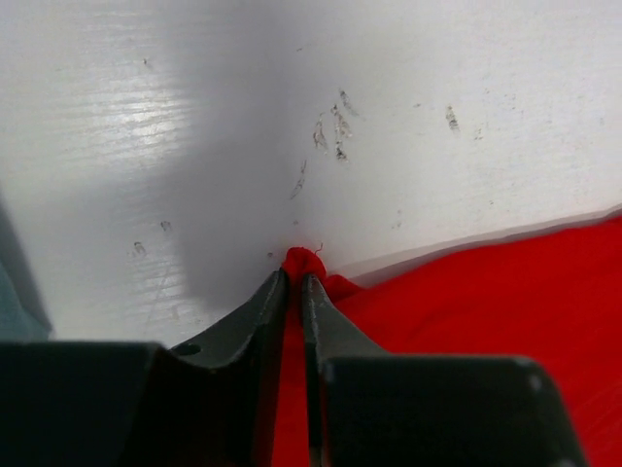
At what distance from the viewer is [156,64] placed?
121 mm

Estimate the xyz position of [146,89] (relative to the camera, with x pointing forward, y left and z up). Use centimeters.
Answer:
(12.3, 5.3, 4.8)

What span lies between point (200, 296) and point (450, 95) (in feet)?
0.411

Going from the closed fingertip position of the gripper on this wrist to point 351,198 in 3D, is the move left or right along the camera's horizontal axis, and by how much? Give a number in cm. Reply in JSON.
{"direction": "right", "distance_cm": 2.2}

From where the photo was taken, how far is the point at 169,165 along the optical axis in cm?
13.2

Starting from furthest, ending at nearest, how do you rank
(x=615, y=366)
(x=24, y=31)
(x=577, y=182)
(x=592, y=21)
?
1. (x=615, y=366)
2. (x=577, y=182)
3. (x=592, y=21)
4. (x=24, y=31)

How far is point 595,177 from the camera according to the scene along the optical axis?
0.573 ft

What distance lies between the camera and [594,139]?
16.7 cm

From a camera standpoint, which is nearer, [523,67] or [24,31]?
[24,31]

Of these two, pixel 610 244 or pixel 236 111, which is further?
pixel 610 244

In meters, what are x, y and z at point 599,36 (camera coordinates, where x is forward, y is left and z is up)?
(0.151, -0.116, 0.080)

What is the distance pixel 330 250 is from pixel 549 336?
13.0 centimetres

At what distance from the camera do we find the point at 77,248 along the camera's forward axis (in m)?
0.135

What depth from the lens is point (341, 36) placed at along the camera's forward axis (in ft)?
0.427

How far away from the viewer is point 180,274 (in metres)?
0.147

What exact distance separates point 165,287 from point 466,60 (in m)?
0.144

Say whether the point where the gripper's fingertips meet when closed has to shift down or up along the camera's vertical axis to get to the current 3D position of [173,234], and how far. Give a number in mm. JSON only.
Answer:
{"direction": "up", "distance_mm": 18}

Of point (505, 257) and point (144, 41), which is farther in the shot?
point (505, 257)

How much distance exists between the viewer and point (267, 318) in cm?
10.3

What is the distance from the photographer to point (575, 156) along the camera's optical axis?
0.168 metres

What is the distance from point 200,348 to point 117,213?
8.1 cm

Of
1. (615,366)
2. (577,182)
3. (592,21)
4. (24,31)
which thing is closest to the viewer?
(24,31)

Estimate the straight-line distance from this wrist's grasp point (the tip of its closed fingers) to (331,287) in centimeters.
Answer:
1.7

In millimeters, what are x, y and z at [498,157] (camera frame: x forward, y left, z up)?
(160, -80, 33)

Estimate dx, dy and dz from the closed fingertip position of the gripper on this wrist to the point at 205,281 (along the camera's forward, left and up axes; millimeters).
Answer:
(1, 35, 0)

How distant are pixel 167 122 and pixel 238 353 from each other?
0.088m
